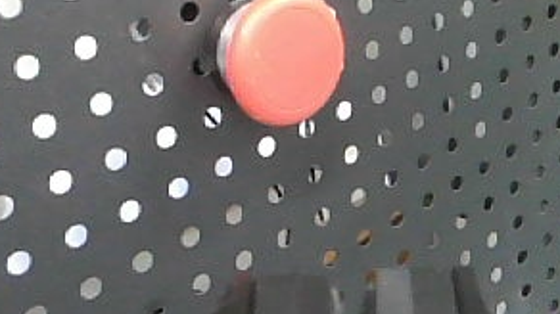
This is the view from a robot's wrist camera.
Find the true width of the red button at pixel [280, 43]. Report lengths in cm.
3.5
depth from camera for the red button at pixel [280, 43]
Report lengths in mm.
252
